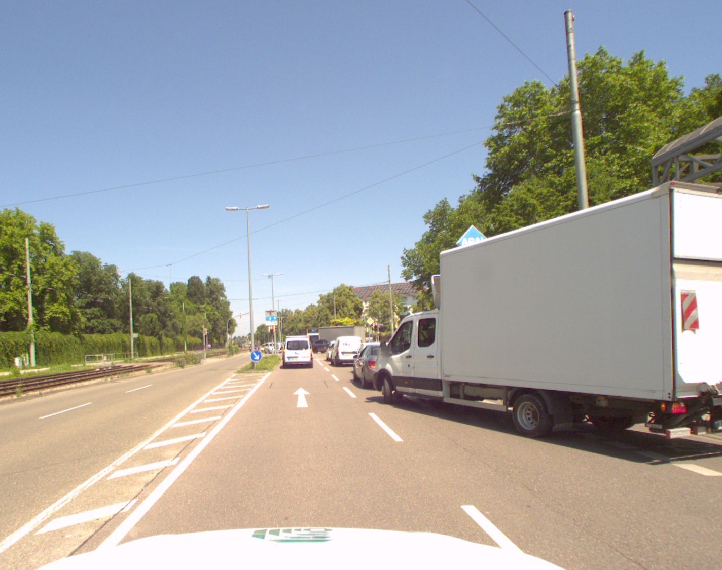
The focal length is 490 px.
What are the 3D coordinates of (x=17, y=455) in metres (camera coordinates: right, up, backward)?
(-4.87, -2.37, -6.12)

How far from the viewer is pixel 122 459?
587 cm

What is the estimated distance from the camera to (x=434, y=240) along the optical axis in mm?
62672

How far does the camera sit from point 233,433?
781 cm

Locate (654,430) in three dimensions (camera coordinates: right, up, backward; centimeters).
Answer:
(369, -189, -679)

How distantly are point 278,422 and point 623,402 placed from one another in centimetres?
554

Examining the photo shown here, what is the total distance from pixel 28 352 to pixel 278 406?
3490 centimetres

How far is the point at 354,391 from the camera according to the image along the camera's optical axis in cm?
1486

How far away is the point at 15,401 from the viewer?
542 inches

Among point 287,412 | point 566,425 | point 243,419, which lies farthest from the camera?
point 287,412

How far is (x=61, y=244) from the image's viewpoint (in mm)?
47118

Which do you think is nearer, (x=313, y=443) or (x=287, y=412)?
(x=313, y=443)

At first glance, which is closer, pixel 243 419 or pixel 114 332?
pixel 243 419

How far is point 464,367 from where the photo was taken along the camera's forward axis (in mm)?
9528

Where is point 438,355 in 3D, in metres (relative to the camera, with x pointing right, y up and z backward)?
(1.52, -1.47, -10.33)

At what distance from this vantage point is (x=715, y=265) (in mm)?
6879

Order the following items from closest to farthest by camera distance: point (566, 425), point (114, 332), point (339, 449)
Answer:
1. point (339, 449)
2. point (566, 425)
3. point (114, 332)

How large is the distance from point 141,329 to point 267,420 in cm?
7165

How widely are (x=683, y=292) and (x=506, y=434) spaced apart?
3144 mm

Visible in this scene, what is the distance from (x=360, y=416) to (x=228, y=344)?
5618 cm

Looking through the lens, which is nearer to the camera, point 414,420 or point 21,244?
point 414,420

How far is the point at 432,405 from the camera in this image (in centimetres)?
1178

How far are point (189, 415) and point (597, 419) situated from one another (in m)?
7.70
